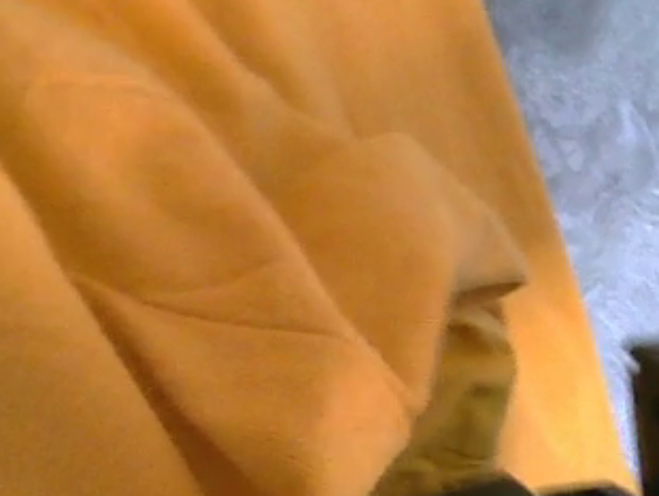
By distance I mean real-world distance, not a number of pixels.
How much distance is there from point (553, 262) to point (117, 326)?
17.7 cm

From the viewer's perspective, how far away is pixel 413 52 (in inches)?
9.93

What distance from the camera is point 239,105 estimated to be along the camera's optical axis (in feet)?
0.624

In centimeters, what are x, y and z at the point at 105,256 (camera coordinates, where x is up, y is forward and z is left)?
(-0.2, 15.5, 4.2)

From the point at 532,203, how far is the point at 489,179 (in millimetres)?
21

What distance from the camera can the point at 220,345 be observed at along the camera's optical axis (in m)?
0.147

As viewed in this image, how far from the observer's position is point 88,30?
0.171 metres

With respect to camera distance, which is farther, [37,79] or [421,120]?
[421,120]

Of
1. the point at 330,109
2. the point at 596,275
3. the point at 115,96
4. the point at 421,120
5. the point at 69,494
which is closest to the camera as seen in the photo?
the point at 69,494

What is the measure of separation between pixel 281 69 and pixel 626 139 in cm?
19.3

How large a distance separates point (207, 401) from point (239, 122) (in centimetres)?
7.2

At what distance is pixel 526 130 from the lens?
0.920 feet

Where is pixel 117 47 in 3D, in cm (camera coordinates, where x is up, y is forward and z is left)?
(4.1, 17.4, 4.4)

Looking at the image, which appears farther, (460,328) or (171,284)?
(460,328)

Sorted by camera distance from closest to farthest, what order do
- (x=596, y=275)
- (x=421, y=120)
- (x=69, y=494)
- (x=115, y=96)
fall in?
(x=69, y=494)
(x=115, y=96)
(x=421, y=120)
(x=596, y=275)

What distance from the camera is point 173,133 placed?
163mm

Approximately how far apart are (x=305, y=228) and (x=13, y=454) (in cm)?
7.4

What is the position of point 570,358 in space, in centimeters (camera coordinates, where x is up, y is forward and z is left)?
(-3.8, 28.8, -8.2)

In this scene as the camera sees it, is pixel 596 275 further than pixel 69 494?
Yes

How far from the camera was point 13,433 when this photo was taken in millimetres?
136

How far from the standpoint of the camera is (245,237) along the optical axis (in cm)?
15.6

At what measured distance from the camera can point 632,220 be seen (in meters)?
0.347
